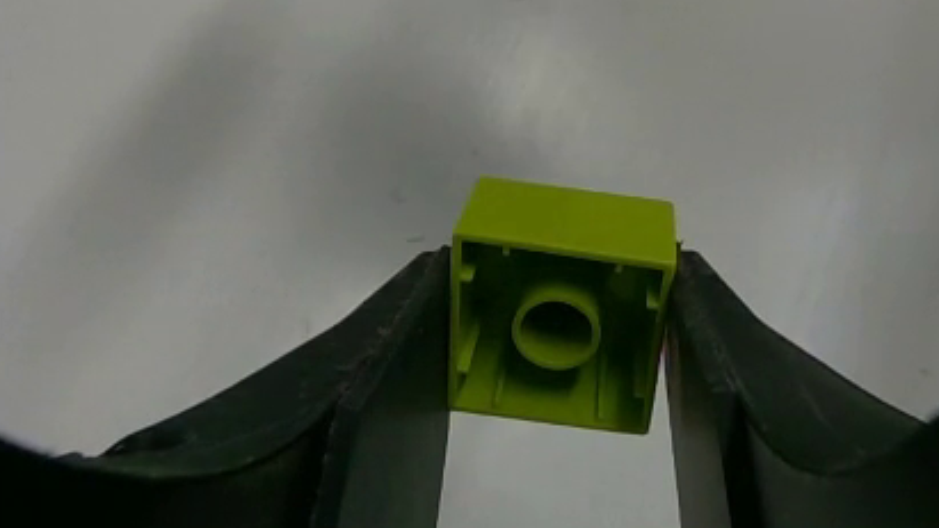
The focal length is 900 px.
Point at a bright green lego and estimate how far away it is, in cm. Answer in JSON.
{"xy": [560, 273], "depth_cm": 13.5}
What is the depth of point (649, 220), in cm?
13.4
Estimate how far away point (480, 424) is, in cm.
38.1
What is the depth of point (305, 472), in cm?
7.0
